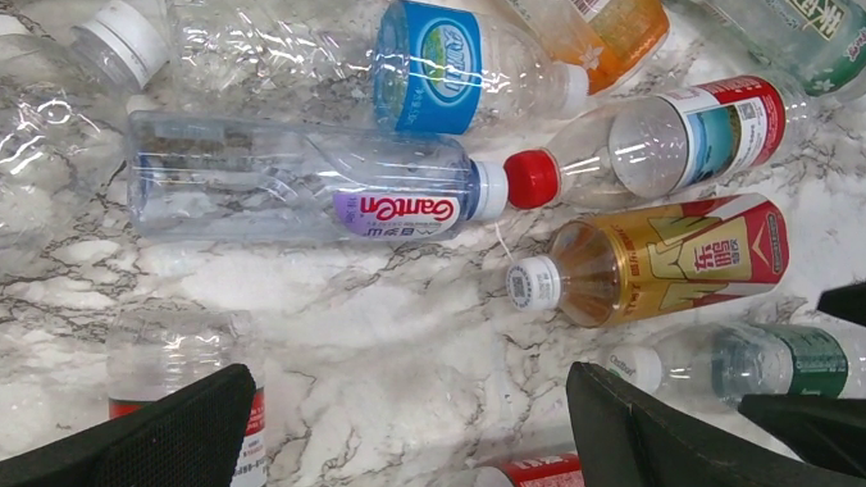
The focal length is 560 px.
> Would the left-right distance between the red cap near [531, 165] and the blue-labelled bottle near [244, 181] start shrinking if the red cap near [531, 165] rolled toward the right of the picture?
no
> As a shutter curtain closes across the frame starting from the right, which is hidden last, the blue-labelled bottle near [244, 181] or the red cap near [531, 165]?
the blue-labelled bottle
